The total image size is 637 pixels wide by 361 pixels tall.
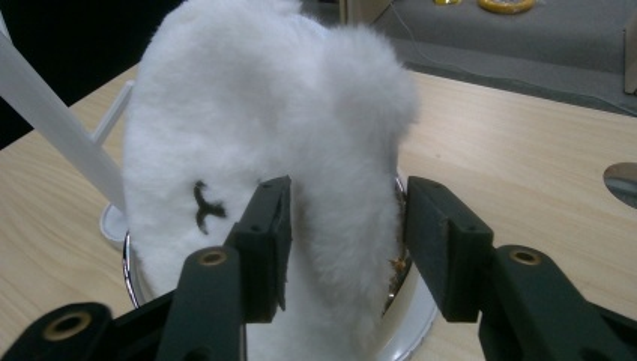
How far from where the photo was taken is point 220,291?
0.189ft

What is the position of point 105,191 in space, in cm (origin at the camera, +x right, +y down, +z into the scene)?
(-14.9, 0.8, 22.8)

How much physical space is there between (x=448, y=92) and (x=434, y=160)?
0.10m

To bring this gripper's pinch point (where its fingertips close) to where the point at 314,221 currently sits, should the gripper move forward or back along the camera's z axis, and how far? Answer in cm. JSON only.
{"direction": "back", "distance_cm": 1.9}

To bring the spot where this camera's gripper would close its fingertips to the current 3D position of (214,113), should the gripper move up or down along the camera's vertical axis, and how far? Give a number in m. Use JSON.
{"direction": "up", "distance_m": 0.028}

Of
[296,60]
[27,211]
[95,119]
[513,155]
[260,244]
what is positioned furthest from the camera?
[95,119]

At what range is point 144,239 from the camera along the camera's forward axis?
0.473 feet

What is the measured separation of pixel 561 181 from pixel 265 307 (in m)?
0.27

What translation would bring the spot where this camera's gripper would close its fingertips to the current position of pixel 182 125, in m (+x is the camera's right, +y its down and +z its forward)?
(-0.062, -0.028, 0.016)

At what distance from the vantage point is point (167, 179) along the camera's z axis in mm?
131

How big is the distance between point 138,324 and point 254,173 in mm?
58

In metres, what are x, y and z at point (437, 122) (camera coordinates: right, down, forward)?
(0.111, -0.054, 0.303)

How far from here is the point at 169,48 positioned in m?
0.10

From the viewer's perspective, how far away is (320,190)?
3.60 inches

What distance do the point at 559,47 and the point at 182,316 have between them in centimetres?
188.4

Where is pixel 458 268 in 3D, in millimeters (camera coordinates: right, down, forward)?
(31, 19, 71)

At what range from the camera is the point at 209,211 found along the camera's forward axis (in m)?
0.13

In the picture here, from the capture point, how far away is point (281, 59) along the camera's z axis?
0.314 feet

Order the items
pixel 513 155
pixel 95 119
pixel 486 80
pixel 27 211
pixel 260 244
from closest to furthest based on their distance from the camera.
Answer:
pixel 260 244 → pixel 513 155 → pixel 27 211 → pixel 95 119 → pixel 486 80

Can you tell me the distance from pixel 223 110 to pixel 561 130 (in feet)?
0.98

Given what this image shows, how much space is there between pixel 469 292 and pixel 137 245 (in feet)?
0.45

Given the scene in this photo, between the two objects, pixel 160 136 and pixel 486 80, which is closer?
pixel 160 136

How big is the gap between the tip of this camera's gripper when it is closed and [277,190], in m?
0.03

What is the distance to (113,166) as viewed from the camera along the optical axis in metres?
0.22

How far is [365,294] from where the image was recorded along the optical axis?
0.09 m

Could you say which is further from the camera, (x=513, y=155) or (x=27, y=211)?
(x=27, y=211)

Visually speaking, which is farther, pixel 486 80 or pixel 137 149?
pixel 486 80
